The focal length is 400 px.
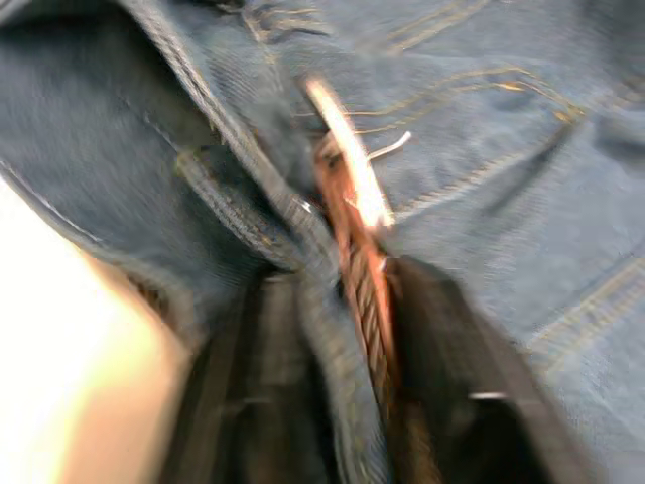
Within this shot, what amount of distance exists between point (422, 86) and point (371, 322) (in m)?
0.104

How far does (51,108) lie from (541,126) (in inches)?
6.56

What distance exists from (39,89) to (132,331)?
0.071 meters

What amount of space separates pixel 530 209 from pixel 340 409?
9.8cm

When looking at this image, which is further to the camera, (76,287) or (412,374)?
(76,287)

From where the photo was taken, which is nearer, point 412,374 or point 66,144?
point 412,374

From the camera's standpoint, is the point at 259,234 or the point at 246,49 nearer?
the point at 259,234

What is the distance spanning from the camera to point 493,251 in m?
0.127

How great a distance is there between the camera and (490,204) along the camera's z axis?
5.24 inches

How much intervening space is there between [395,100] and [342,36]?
3.3 cm

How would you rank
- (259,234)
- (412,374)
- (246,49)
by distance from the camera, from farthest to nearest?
(246,49)
(259,234)
(412,374)

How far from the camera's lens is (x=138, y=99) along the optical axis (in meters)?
0.109

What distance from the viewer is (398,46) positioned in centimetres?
15.5

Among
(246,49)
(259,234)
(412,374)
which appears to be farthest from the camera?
(246,49)

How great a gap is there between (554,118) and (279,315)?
0.146 m

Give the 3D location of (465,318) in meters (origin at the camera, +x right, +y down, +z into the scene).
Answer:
(0.025, 0.014, 0.070)

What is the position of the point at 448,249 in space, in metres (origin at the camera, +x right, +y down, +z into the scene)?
(0.039, 0.003, 0.122)

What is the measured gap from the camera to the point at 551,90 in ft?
0.537

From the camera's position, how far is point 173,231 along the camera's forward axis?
98 millimetres

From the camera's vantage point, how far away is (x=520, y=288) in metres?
0.125

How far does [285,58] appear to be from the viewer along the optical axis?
13.3 cm

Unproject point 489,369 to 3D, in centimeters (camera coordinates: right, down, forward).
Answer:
(2.6, 2.0, 6.1)

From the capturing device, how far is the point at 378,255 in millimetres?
92
